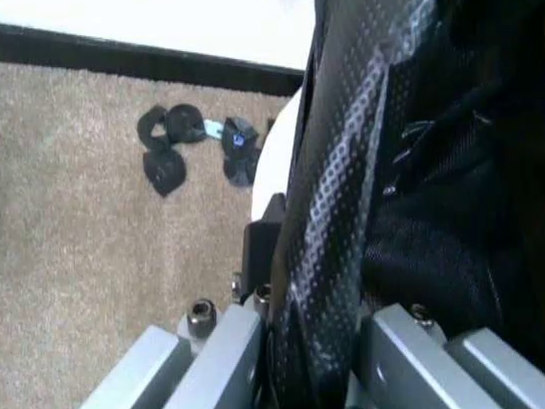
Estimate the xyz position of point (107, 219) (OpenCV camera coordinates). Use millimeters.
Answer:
(-239, 16, 457)

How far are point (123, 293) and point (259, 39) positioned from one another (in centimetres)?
36.5

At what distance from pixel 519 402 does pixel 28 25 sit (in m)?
0.58

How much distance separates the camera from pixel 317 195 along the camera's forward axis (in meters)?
0.08

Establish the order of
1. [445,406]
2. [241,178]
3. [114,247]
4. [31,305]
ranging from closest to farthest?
[445,406] < [31,305] < [114,247] < [241,178]

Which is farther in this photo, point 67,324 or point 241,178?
point 241,178

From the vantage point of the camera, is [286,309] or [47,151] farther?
[47,151]

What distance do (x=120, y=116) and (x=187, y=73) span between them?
0.13 m

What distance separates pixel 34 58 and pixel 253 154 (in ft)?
1.18

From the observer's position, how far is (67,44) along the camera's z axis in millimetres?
472

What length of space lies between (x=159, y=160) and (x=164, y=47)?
13.6cm

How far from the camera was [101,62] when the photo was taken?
0.51 m

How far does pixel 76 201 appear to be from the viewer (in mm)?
447

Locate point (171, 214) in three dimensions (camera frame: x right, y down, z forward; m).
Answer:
(-0.157, 0.011, 0.497)

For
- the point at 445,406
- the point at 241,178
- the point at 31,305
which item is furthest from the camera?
the point at 241,178

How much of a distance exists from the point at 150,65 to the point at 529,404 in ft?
1.88

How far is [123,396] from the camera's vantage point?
0.213ft

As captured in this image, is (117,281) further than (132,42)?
No

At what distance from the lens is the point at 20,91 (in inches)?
18.31

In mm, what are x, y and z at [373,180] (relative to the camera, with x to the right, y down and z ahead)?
(22, -4, 73)

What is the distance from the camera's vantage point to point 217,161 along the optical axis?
559 millimetres

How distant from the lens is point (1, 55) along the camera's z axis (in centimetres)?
46.0

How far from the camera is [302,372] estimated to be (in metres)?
0.08
